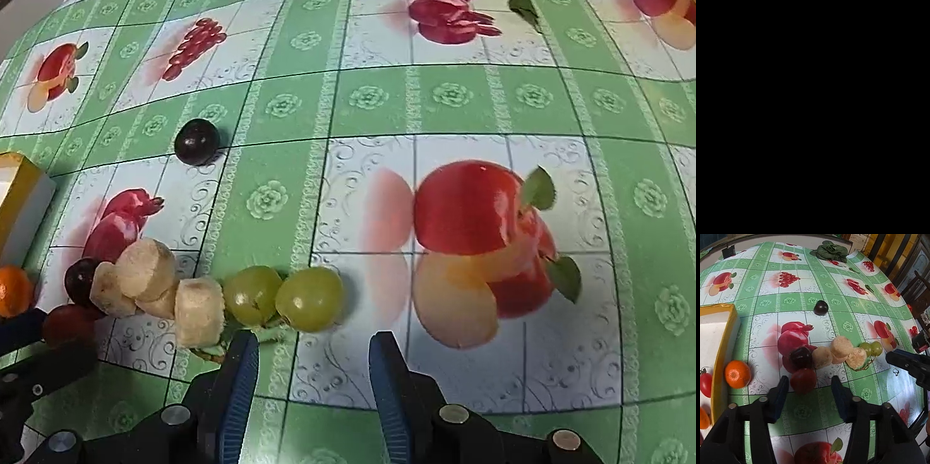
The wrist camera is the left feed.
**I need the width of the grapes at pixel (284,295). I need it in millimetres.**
29

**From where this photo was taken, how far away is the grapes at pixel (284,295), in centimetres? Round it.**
15

